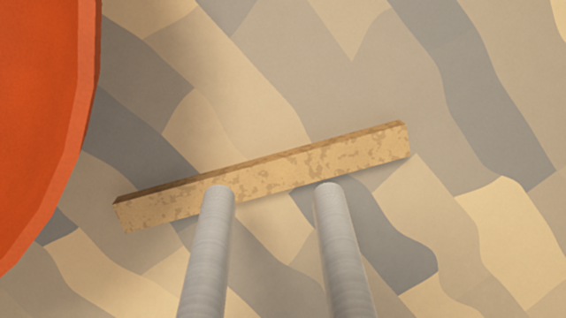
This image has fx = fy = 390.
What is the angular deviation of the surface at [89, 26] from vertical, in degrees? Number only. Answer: 89
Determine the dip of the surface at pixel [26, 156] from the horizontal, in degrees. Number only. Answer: 57
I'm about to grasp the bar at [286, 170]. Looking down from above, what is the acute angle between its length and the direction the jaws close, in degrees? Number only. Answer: 14
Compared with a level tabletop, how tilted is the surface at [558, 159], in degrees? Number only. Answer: 0
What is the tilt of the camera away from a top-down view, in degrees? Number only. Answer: 21
